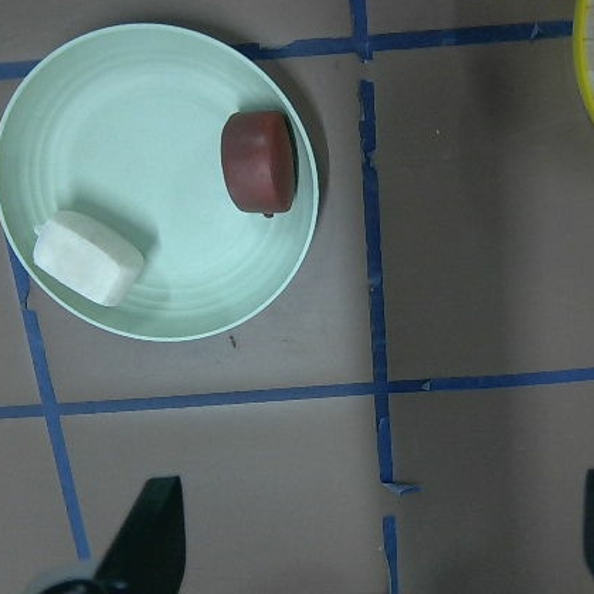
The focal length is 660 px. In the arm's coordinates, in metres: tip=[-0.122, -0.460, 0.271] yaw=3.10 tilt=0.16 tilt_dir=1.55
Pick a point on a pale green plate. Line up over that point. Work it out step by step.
Pale green plate: pixel (108, 136)
Spot straight below the gripper: (347, 227)
Gap right in the image ≈ -0.149 m
Gap up in the image ≈ 0.065 m
Image right, in the arm's axes = (cos(yaw), sin(yaw)) = (cos(3.10), sin(3.10)) = (-0.999, 0.042)
Image up, in the arm's axes = (-sin(yaw), cos(yaw)) = (-0.042, -0.999)
Move = gap right × image right + gap up × image up = -0.149 × (-0.999, 0.042) + 0.065 × (-0.042, -0.999) = (0.146, -0.071) m
Goal = tip + move = (-0.122, -0.460) + (0.146, -0.071) = (0.024, -0.531) m
Length of the move = √(0.146² + (-0.071)²) = 0.162 m
Lined up before moving (within 0.02 m)? 0.162 ≥ 0.02, so no
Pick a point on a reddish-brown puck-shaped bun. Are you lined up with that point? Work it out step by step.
Reddish-brown puck-shaped bun: pixel (257, 148)
Spot straight below the gripper: (347, 227)
Gap right in the image ≈ -0.052 m
Gap up in the image ≈ 0.060 m
Image right, in the arm's axes = (cos(yaw), sin(yaw)) = (cos(3.10), sin(3.10)) = (-0.999, 0.042)
Image up, in the arm's axes = (-sin(yaw), cos(yaw)) = (-0.042, -0.999)
Move = gap right × image right + gap up × image up = -0.052 × (-0.999, 0.042) + 0.060 × (-0.042, -0.999) = (0.049, -0.062) m
Goal = tip + move = (-0.122, -0.460) + (0.049, -0.062) = (-0.073, -0.522) m
Length of the move = √(0.049² + (-0.062)²) = 0.079 m
Lined up (within 0.02 m)? 0.079 ≥ 0.02, so no
